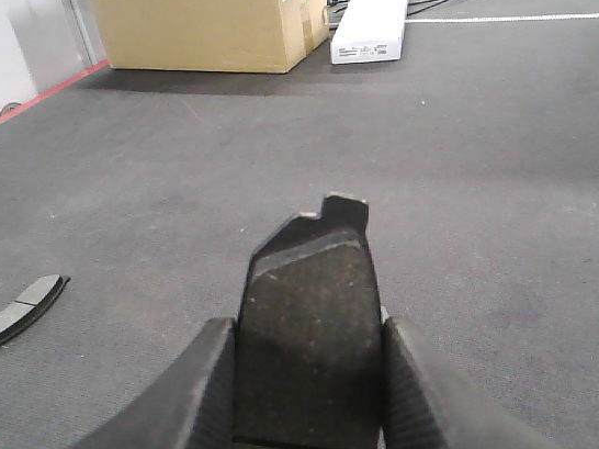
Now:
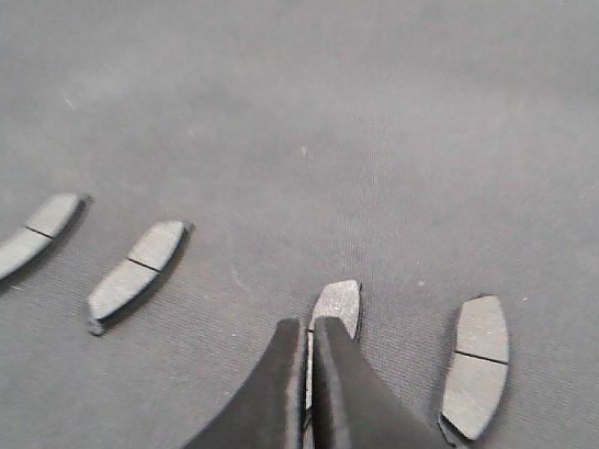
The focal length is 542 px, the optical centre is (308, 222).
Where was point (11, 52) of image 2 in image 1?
[2, 185]
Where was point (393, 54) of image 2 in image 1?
[311, 162]
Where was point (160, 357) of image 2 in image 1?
[124, 380]
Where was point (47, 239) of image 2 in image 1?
[32, 307]
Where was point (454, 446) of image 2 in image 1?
hidden
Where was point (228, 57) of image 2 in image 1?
[183, 174]
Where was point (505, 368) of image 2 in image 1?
hidden
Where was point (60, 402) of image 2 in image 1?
[41, 421]
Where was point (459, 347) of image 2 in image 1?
hidden
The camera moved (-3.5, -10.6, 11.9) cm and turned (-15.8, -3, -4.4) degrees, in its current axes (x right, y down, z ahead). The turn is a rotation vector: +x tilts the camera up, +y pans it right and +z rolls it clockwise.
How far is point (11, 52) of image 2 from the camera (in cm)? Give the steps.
Match in image 1: (2, 185)
Lens distortion: small
Corrected for the turn = (2, 185) rotated by (15.8, 3, 4.4) degrees = (30, 7)
Disparity in y = 7 − 52 = -45 px
Pixels from centre = 7 − 222 = -215 px
Depth = (focal length × move down − pixels from centre × move ahead) ÷ disparity = (542 × (-10.6) − (-215) × 11.9) ÷ (-45) = (-5745.2 − (-2558.5)) ÷ (-45) = -3186.7 ÷ (-45) = 70.8 cm
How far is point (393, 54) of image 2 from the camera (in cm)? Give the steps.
Match in image 1: (311, 162)
Lens distortion: small
Corrected for the turn = (311, 162) rotated by (15.8, 3, 4.4) degrees = (352, 3)
Disparity in y = 3 − 54 = -51 px
Pixels from centre = 3 − 222 = -219 px
Depth = (focal length × move down − pixels from centre × move ahead) ÷ disparity = (542 × (-10.6) − (-219) × 11.9) ÷ (-51) = (-5745.2 − (-2606.1)) ÷ (-51) = -3139.1 ÷ (-51) = 61.6 cm
